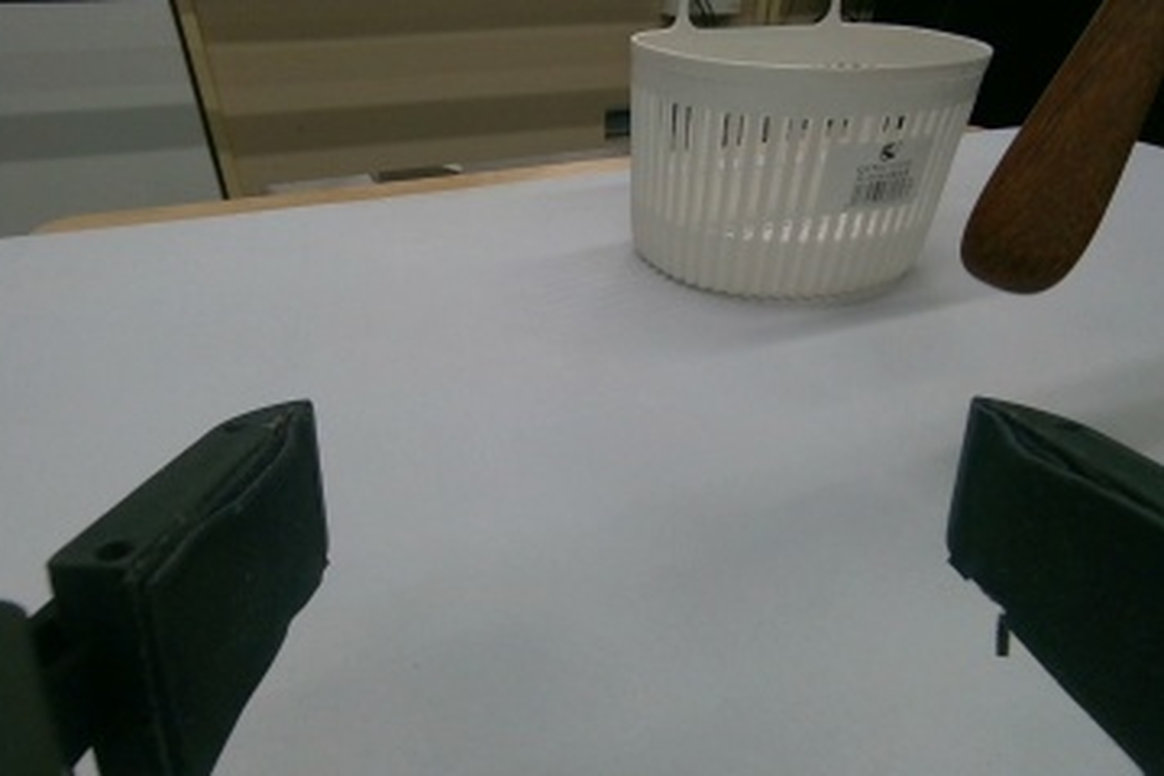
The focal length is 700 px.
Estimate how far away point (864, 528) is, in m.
0.203
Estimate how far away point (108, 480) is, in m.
0.220
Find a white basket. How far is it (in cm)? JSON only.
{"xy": [800, 121], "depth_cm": 27.1}
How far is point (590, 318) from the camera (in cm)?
30.9
